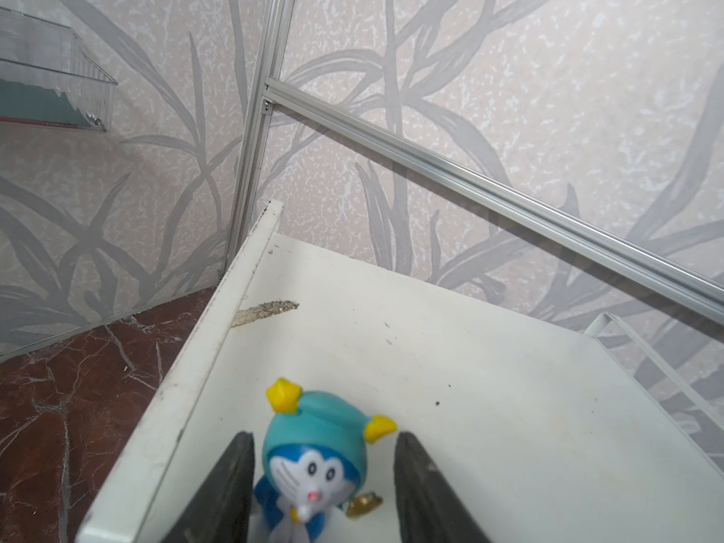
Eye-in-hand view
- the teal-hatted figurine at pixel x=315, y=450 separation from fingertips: 16 millimetres
